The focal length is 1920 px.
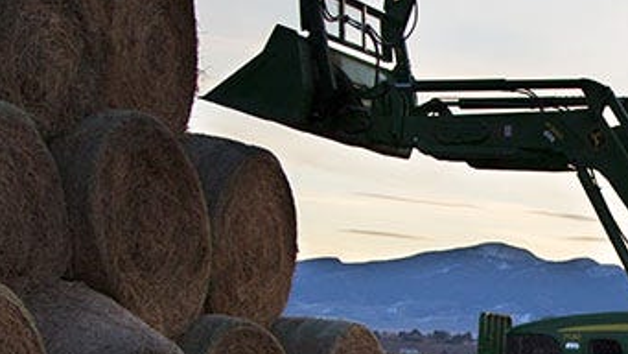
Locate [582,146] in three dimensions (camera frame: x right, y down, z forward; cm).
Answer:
(180, -21, 1277)

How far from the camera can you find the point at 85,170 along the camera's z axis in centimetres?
1183

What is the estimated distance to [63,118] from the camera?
12295 mm

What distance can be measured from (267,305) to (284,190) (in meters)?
0.83

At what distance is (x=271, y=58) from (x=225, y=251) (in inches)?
55.6

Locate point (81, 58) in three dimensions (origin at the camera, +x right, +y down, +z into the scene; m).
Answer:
(-1.47, -0.75, 12.34)

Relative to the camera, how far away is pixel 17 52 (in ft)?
38.6

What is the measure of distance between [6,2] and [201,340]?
255cm

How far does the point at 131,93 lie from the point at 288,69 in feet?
3.84

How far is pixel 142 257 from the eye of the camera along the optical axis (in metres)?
12.2

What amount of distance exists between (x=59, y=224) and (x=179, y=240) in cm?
109

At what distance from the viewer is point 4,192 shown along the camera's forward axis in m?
11.1

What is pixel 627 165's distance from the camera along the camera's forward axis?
12.6m

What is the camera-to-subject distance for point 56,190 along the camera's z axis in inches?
456

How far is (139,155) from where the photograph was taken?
12193 millimetres

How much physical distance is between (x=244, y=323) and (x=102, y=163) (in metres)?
1.67

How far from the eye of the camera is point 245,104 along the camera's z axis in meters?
13.5

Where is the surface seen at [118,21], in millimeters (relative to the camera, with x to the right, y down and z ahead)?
(-1281, -1022, 12779)
